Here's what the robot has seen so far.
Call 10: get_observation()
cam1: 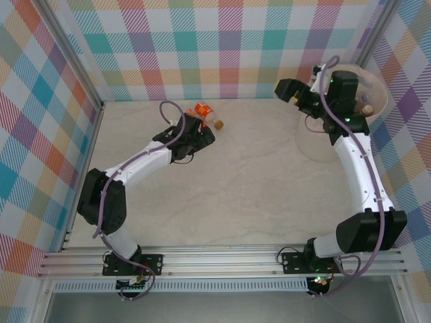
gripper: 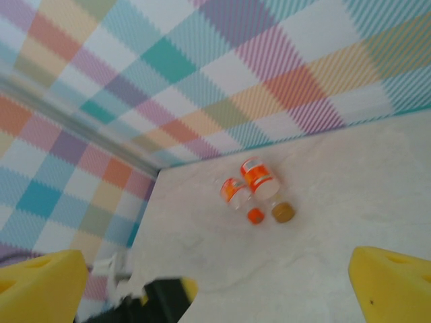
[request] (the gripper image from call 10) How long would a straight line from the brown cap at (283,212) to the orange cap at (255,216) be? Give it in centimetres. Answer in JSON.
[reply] {"result_cm": 6.9}
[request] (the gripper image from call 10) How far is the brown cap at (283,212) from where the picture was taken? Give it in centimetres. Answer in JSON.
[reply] {"result_cm": 48.2}
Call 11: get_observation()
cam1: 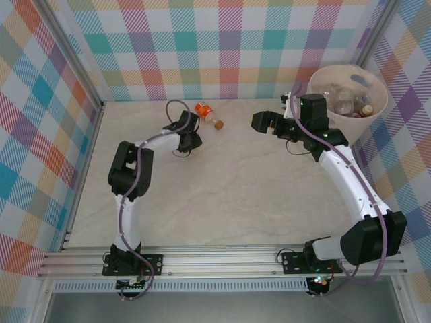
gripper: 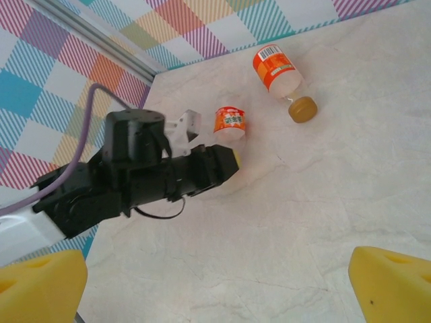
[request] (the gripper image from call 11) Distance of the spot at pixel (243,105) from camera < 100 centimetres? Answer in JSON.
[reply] {"result": true}
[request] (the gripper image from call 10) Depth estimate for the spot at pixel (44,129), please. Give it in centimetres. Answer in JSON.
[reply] {"result_cm": 77.7}
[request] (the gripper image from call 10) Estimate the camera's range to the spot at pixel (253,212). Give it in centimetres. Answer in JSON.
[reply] {"result_cm": 53.8}
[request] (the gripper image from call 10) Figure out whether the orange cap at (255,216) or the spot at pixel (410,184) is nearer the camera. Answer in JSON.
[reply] {"result": "spot at pixel (410,184)"}
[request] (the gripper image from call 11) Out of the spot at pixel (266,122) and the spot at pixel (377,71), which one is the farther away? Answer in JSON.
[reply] {"result": "spot at pixel (266,122)"}
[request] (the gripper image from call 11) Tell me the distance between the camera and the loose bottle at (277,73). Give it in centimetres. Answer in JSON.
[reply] {"result_cm": 42.4}
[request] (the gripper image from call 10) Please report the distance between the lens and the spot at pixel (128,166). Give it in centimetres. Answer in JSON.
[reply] {"result_cm": 95.3}
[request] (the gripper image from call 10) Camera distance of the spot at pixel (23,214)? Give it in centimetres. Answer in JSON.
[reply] {"result_cm": 71.0}
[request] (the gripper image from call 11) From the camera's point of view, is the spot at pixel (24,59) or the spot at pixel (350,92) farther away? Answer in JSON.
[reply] {"result": "spot at pixel (24,59)"}
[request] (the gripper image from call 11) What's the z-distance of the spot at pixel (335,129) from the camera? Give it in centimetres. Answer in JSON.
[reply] {"result_cm": 38.9}
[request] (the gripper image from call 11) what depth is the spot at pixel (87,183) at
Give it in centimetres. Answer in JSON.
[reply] {"result_cm": 28.0}
